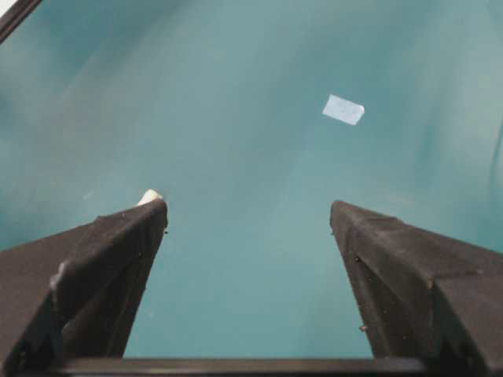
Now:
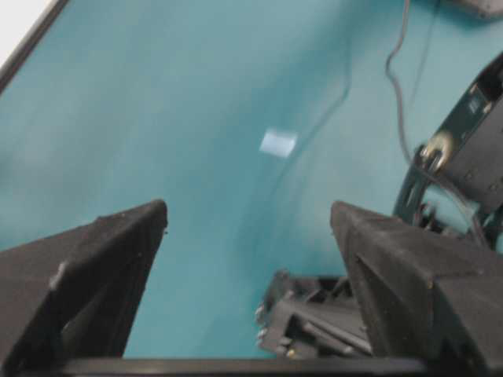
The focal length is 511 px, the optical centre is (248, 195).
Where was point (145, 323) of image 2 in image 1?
[174, 312]
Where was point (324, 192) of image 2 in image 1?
[396, 173]
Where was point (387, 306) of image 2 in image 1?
on the gripper
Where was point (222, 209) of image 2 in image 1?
[275, 181]
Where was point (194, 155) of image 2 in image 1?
[243, 116]
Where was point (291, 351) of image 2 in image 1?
hidden
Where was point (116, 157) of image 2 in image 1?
[151, 111]
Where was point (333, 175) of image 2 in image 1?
[406, 154]
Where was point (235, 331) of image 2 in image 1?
[286, 331]
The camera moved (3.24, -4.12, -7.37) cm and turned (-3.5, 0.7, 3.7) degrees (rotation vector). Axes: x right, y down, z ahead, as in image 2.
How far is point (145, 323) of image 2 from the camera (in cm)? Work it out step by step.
Match in image 1: (174, 312)
Lens distortion: small
Corrected for the turn = (174, 312) rotated by (3.5, -0.7, -3.7) degrees = (175, 284)
Parallax in y = 284 − 323 = -39 px
Pixels from centre = 284 − 195 = 89 px
Depth = (focal length × move down − pixels from centre × move ahead) / parallax = (511 × (-4.12) − 89 × (-7.37)) / (-39) = (-2105.32 − (-655.93)) / (-39) = -1449.39 / (-39) = 37.2 cm
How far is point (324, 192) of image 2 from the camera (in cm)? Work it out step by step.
Match in image 1: (396, 173)
Lens distortion: small
Corrected for the turn = (396, 173) rotated by (3.5, -0.7, -3.7) degrees = (387, 132)
Parallax in x = 387 − 324 = 63 px
Pixels from centre = 387 − 248 = 139 px
Depth = (focal length × move right − pixels from centre × move ahead) / parallax = (511 × 3.24 − 139 × (-7.37)) / 63 = (1655.64 − (-1024.43)) / 63 = 2680.07 / 63 = 42.5 cm
